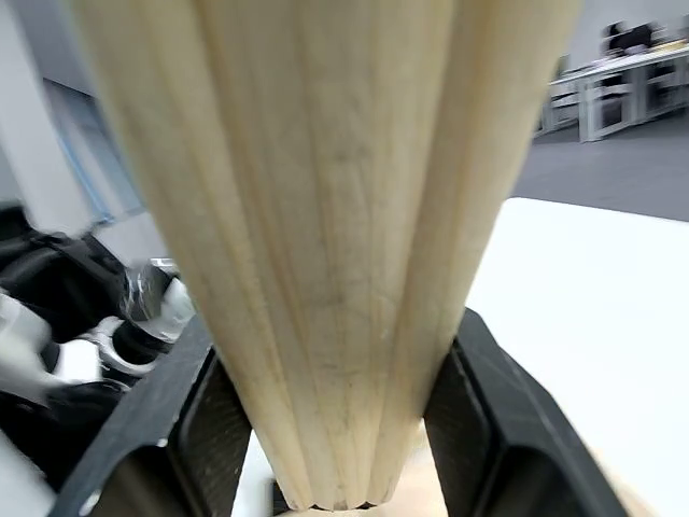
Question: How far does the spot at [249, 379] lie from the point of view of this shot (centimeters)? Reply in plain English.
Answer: I'd estimate 6.6 cm.

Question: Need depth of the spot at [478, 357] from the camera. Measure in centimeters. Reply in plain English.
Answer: Around 6.4 cm.

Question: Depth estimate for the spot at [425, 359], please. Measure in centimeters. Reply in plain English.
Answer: Looks like 6.6 cm.

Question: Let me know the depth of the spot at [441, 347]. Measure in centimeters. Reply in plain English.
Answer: Its depth is about 6.4 cm.

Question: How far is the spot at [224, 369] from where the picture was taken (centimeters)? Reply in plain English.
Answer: Roughly 6.6 cm.

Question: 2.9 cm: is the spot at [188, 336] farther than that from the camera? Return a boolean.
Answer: true

